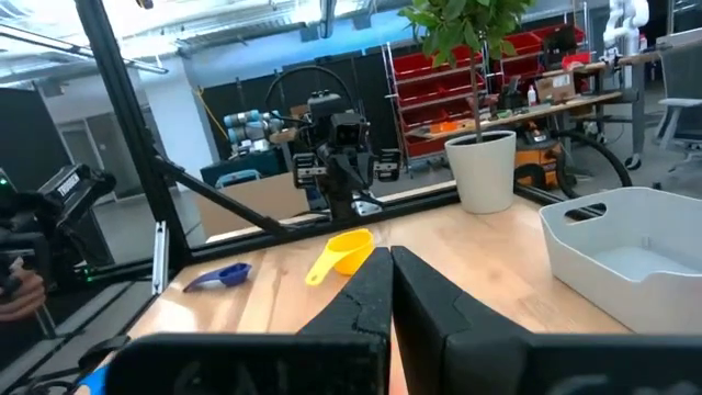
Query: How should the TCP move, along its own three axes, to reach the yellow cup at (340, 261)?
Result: 1.2 in left / 8.6 in down / 14.7 in forward.
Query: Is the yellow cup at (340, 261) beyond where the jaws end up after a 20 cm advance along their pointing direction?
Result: Yes.
